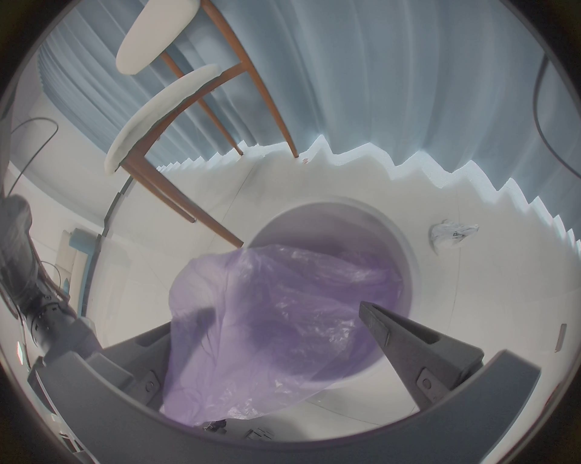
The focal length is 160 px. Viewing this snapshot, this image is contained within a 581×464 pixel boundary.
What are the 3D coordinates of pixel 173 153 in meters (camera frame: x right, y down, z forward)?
(-0.844, -0.581, 0.896)

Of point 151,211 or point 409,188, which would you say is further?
point 151,211

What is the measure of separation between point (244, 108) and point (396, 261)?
27.47 inches

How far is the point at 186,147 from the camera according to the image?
0.803 meters

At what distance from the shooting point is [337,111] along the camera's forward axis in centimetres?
36.9

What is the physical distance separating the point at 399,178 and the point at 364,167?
4.88 inches

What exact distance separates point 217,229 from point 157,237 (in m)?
0.687

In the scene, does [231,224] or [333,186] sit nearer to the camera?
[333,186]

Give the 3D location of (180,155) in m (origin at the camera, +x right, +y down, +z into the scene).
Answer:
(-0.787, -0.560, 0.910)

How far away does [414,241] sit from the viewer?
1.114ft

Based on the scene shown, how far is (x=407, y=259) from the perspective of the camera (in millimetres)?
142

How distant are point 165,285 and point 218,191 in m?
0.514

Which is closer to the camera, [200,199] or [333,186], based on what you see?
[333,186]

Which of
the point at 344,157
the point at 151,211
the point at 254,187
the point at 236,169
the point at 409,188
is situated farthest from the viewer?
the point at 151,211

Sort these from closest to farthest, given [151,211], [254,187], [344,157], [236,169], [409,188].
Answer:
1. [409,188]
2. [344,157]
3. [254,187]
4. [236,169]
5. [151,211]

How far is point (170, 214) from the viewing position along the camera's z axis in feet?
2.544

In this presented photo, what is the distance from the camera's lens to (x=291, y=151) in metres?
0.633

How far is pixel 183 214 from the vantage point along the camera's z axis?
0.633 meters

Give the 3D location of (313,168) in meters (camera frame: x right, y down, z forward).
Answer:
(0.090, -0.240, 0.553)

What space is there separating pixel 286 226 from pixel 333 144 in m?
0.412

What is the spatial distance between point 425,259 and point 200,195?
0.947 metres

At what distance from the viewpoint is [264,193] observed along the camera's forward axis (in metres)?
0.587

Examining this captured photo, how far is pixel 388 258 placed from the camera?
176mm
